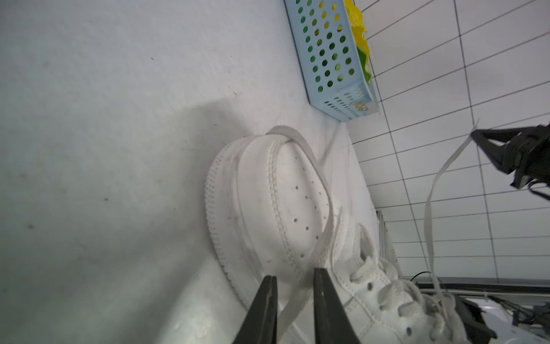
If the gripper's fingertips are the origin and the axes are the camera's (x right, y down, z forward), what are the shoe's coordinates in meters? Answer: (-0.001, -0.026, -0.007)
